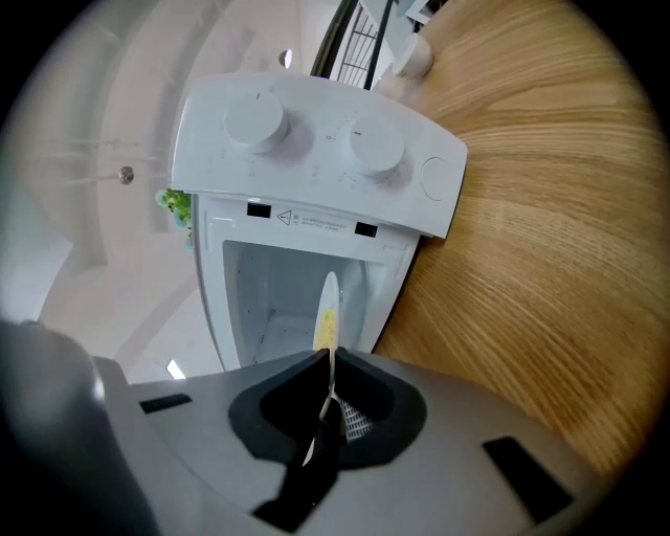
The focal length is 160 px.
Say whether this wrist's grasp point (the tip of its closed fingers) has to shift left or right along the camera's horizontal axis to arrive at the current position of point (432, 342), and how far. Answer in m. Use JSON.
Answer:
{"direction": "right", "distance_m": 0.109}

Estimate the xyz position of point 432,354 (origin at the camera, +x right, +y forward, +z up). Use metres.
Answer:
(0.102, 0.137, -0.085)

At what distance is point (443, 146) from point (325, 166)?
98 millimetres

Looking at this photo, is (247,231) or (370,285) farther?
(370,285)

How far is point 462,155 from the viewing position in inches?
3.71

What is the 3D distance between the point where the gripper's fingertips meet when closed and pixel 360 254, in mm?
92

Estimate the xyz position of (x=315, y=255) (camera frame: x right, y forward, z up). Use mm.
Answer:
(-49, 407, 41)

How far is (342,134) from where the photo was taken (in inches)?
3.23

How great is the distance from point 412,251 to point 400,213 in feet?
0.217

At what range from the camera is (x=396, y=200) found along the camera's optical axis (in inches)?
4.19

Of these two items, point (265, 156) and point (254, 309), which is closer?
point (265, 156)

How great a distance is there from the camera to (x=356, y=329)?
0.704 ft

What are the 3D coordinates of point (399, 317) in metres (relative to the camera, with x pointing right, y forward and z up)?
(0.089, 0.203, -0.063)

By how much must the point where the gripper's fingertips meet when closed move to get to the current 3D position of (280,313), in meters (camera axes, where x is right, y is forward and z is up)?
(-0.155, 0.342, -0.071)

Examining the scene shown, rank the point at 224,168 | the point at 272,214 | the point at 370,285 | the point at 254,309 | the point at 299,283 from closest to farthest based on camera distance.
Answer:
the point at 224,168
the point at 272,214
the point at 370,285
the point at 254,309
the point at 299,283

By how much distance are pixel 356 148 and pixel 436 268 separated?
0.140m

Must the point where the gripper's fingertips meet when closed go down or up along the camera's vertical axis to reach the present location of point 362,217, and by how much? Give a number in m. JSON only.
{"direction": "up", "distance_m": 0.096}

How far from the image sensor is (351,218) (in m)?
0.135

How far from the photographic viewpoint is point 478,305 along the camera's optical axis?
100 millimetres

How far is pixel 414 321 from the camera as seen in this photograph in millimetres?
174

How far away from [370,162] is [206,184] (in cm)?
11.0

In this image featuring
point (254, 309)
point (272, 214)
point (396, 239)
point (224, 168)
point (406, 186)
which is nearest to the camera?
point (224, 168)

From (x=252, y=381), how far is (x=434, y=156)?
0.609ft

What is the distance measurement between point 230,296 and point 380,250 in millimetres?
178

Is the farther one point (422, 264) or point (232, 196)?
point (422, 264)

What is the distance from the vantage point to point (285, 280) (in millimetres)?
424

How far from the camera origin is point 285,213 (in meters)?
0.129
